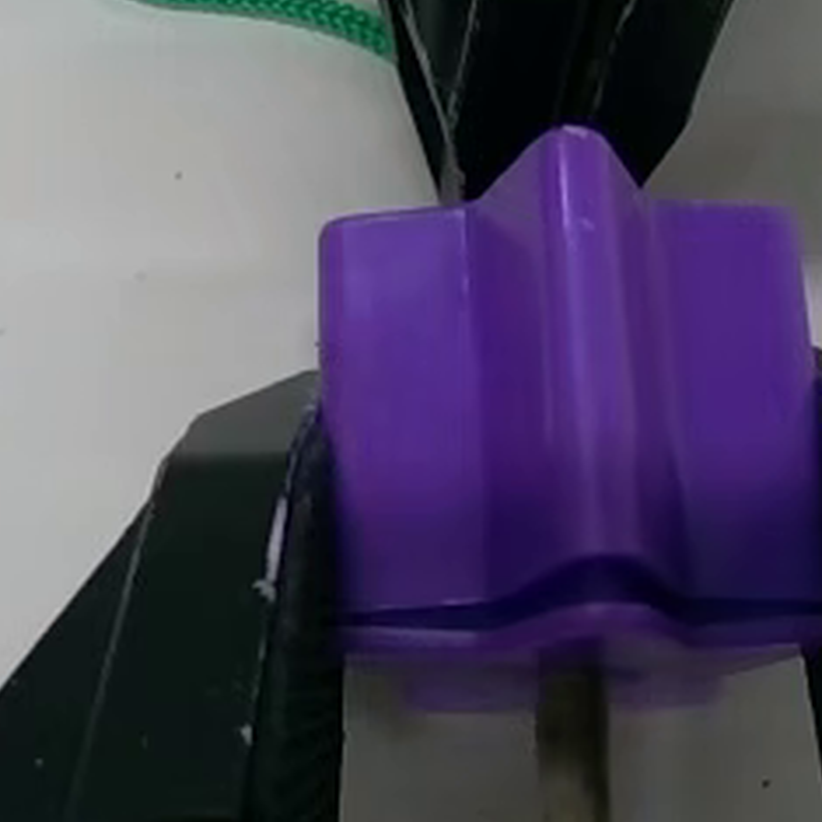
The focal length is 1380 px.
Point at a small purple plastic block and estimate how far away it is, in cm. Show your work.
Position in the image: (578, 400)
Opposite edges: (548, 135), (590, 654)
Size in pixels = √((590 - 548)² + (654 - 135)²) = 521 px
Physical size ≈ 3.0 cm
Distance = focal length · physical size / size in pixels = 1380 · 3.0 / 521 = 7.9 cm
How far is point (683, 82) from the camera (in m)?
0.09
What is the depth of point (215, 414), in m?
0.09
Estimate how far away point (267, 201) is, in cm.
11.9
